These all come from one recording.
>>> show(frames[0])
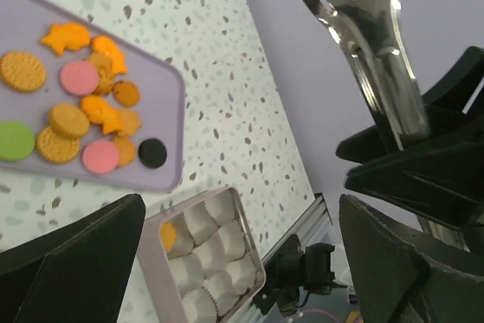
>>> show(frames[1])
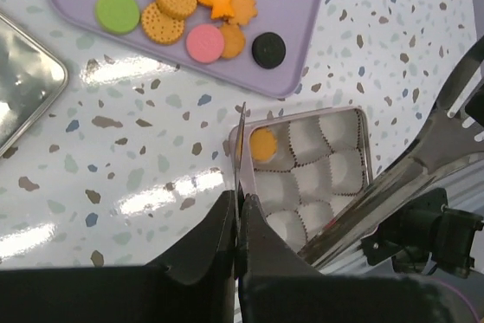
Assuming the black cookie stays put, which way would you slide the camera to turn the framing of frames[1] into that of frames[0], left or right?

Right.

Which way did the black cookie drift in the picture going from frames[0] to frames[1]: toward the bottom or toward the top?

Toward the top.

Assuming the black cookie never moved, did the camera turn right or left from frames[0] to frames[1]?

Left.

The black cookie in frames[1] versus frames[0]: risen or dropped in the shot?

Risen.

